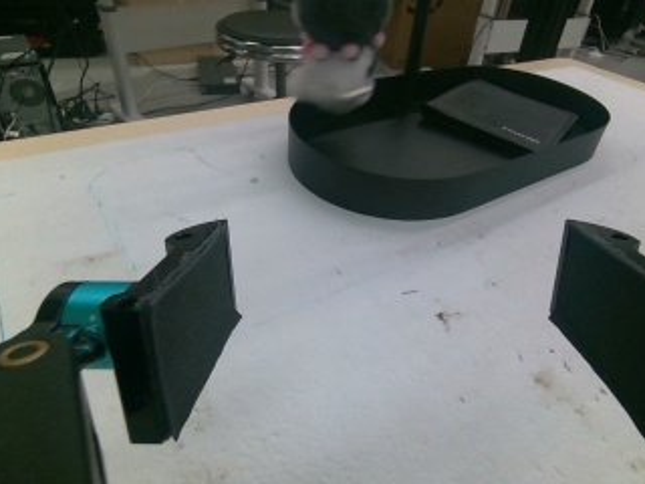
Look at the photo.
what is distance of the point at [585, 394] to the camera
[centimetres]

Its depth is about 17.6 centimetres.

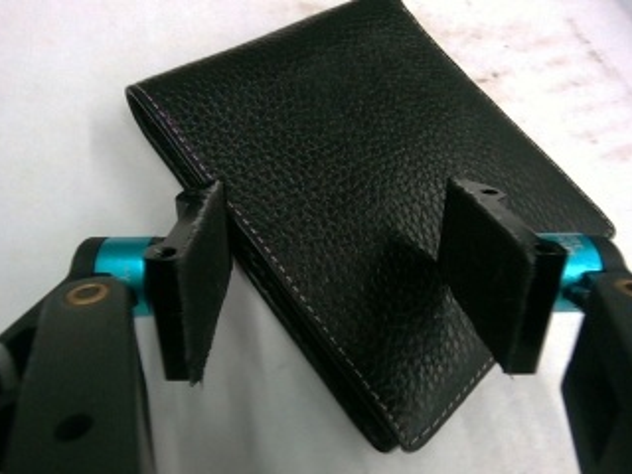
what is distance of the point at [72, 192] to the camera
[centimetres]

Its depth is about 11.0 centimetres.

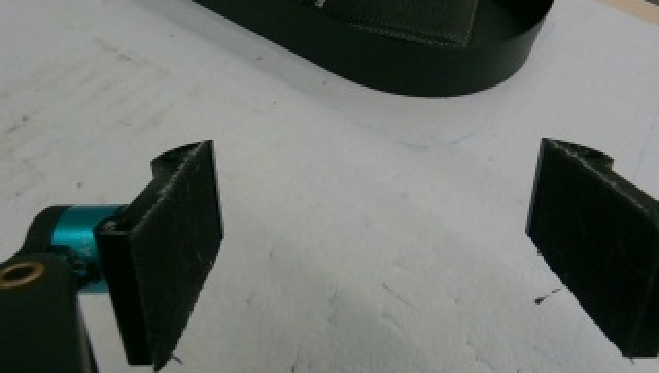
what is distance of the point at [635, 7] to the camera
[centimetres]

Its depth is about 32.5 centimetres.

